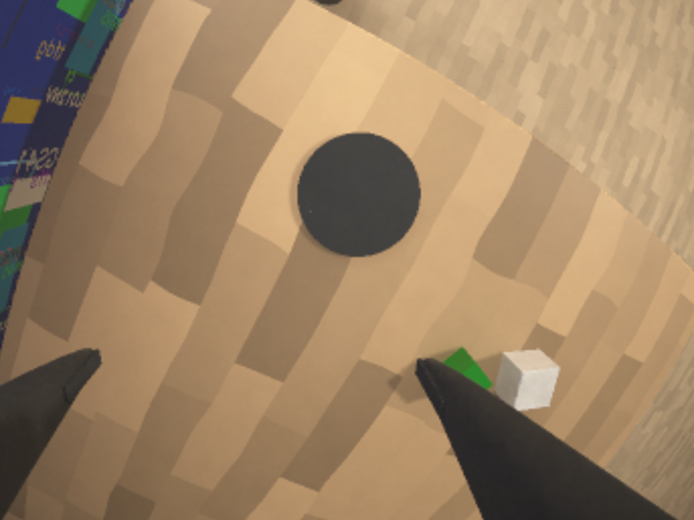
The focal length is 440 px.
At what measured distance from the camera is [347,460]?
395 millimetres

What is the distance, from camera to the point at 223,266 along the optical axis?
33.1 centimetres

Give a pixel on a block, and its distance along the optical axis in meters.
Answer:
(468, 367), 0.350 meters

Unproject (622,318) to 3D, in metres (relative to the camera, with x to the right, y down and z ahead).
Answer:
(0.289, 0.067, 0.402)

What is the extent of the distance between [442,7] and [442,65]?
149 mm

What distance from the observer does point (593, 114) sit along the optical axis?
1041 millimetres

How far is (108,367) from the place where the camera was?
34.1 centimetres

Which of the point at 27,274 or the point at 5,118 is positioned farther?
the point at 27,274

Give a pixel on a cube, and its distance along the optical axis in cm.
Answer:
[527,379], 35.1 cm

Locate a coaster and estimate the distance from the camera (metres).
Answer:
[359, 195], 0.327 metres

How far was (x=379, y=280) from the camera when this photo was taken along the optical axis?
35.1cm

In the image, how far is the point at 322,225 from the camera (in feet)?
1.081

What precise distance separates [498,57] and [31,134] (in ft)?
3.304

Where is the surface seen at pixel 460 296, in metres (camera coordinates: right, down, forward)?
(0.096, 0.031, 0.365)

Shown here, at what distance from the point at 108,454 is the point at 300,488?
0.193m

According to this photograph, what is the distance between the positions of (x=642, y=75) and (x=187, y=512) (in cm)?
146.2

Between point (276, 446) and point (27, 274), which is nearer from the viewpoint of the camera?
point (27, 274)

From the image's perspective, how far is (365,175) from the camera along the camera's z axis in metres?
0.324

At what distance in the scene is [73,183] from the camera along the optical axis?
29.8 cm
